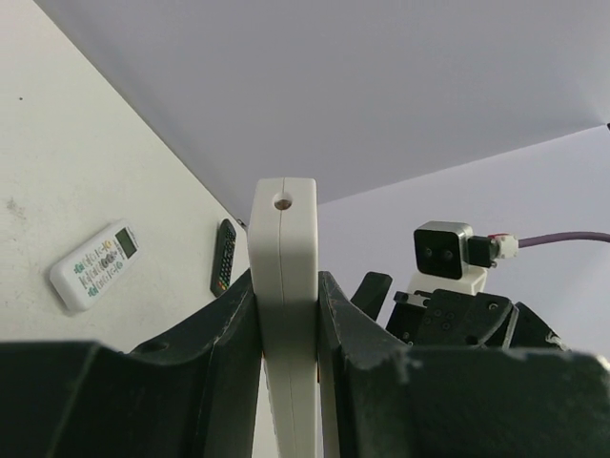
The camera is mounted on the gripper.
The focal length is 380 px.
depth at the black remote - 74.6 cm
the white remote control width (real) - 4.7 cm
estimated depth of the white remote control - 34.3 cm
